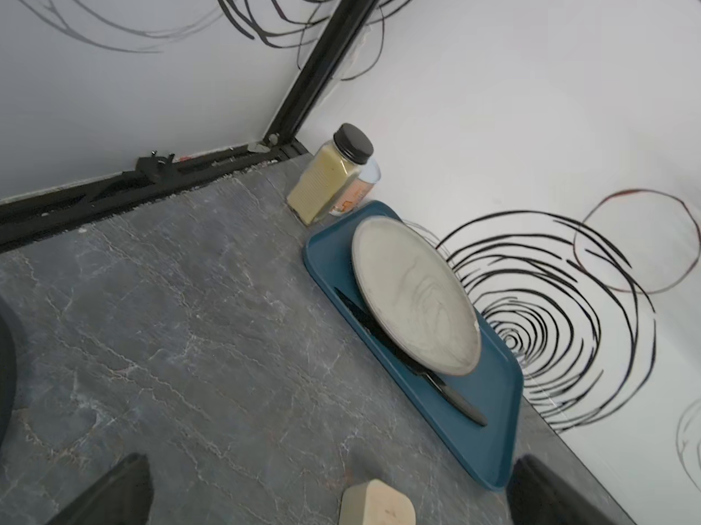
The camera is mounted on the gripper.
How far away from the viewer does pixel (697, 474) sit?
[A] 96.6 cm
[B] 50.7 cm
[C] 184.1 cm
[B] 50.7 cm

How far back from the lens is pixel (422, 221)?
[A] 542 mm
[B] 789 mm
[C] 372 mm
[A] 542 mm

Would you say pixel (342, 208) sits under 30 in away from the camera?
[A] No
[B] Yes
[B] Yes

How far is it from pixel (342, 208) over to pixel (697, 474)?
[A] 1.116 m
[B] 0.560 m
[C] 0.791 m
[B] 0.560 m

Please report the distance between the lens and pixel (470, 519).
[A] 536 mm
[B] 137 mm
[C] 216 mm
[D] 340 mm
[D] 340 mm

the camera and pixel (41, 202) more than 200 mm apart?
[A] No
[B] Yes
[B] Yes

